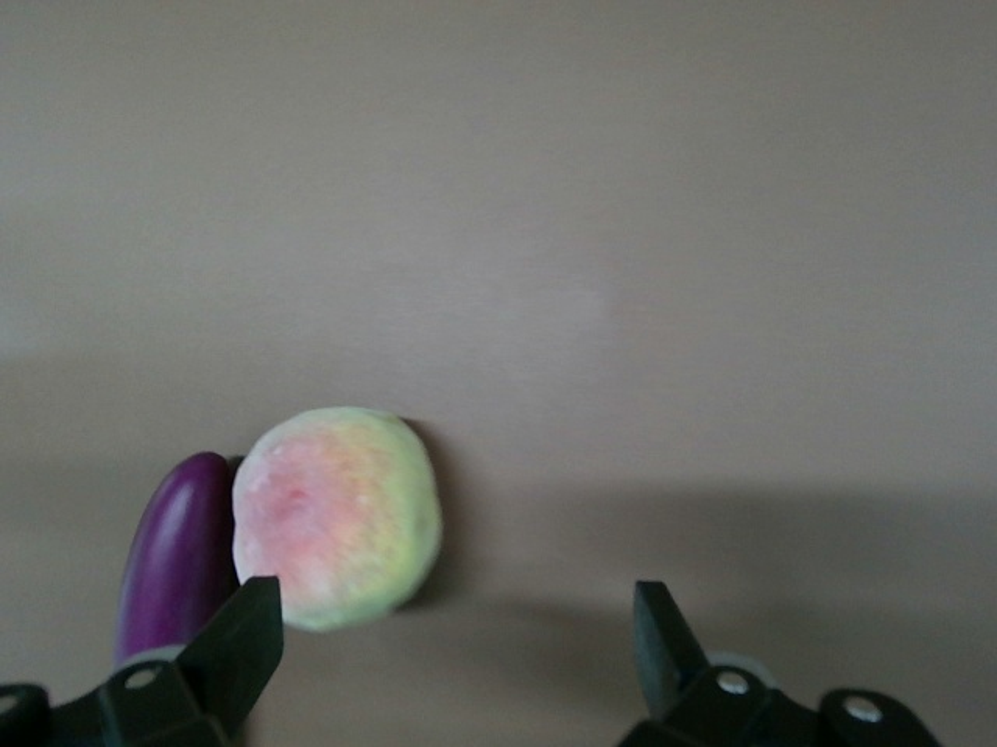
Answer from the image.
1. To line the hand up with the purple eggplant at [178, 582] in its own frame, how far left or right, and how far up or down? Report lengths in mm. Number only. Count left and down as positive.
113, 28
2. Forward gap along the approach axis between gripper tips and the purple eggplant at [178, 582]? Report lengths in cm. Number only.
6.5
